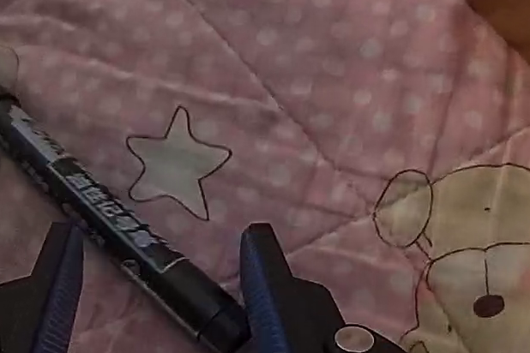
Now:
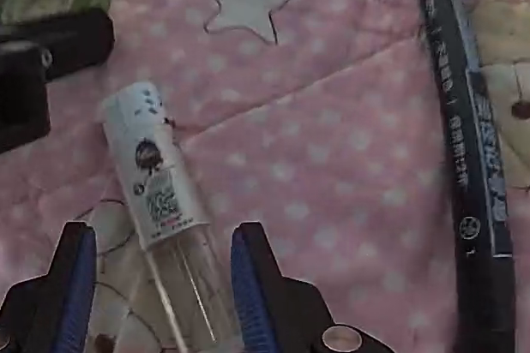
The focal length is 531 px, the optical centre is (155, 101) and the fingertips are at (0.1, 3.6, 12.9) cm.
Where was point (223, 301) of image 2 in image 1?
out of view
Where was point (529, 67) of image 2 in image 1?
[502, 251]
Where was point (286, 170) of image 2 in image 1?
out of view
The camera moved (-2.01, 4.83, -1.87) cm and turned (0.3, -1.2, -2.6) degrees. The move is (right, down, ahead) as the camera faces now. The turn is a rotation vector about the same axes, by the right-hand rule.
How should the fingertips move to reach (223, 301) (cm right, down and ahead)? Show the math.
Same point in image 1: out of view, so can't triangulate
Depth ≈ 12.6 cm
Right of the camera ≈ 1.7 cm
Down from the camera ≈ 5.0 cm
Offset = (right, down, depth) - fingertips = (1.7, 5.0, 12.6) - (0.1, 3.6, 12.9) = (1.6, 1.4, -0.3) cm
Between the fingers? maybe
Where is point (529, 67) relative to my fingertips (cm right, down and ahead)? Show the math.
Same point in image 1: (502, 251)
Lens distortion: too large to triangulate
Depth ≈ 11.5 cm
Right of the camera ≈ 9.9 cm
Down from the camera ≈ -0.9 cm
Offset = (right, down, depth) - fingertips = (9.9, -0.9, 11.5) - (0.1, 3.6, 12.9) = (9.8, -4.5, -1.4) cm
Between the fingers? no
